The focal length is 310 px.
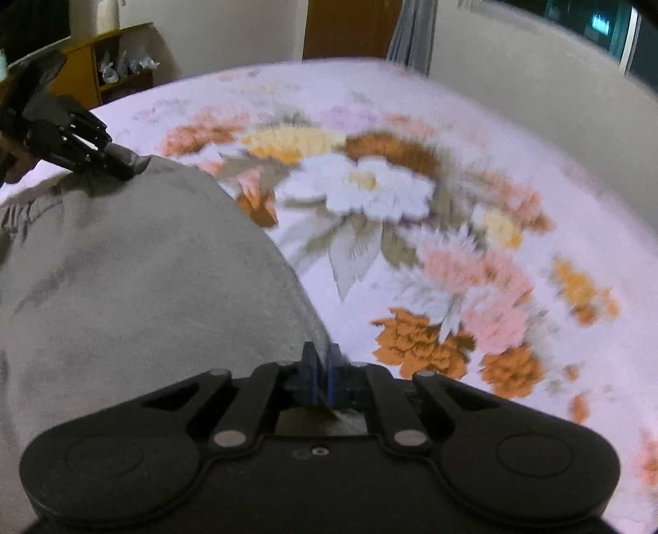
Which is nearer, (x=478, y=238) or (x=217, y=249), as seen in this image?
(x=217, y=249)

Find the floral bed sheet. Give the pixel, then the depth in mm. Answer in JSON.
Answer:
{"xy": [452, 143], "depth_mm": 404}

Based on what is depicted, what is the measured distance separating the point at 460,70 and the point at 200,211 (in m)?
1.698

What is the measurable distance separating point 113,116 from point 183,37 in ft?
5.783

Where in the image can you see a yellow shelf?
[77,74]

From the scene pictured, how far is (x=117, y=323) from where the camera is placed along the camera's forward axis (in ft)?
0.498

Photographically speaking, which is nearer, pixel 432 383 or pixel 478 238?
pixel 432 383

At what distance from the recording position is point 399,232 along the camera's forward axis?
25.5 centimetres

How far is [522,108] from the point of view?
1.094m

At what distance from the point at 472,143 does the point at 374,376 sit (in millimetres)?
478

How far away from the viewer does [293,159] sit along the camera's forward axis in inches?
12.35

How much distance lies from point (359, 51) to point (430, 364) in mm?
2094

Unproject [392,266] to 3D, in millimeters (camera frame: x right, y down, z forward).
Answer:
(55, -11, 229)

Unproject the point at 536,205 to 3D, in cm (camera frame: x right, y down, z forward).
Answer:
(29.2, -10.3, 33.0)

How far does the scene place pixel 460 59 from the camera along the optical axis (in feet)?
3.908

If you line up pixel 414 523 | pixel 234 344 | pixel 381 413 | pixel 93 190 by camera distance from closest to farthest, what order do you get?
pixel 414 523 → pixel 381 413 → pixel 234 344 → pixel 93 190

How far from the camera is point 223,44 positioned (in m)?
1.632

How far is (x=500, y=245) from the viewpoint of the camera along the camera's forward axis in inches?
10.31

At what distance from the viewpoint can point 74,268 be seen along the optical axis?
6.64 inches
